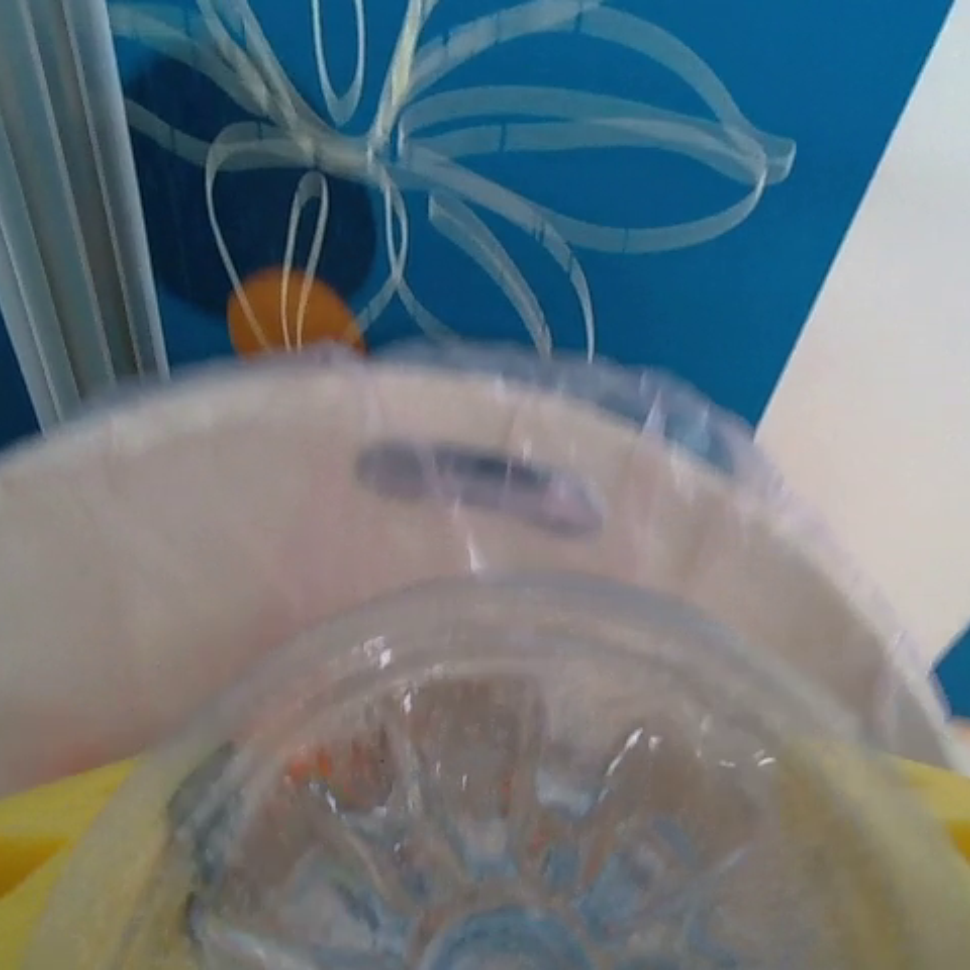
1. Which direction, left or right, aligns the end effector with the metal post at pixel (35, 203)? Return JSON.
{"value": "left"}
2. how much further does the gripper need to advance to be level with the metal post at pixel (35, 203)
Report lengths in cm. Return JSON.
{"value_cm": 21.9}
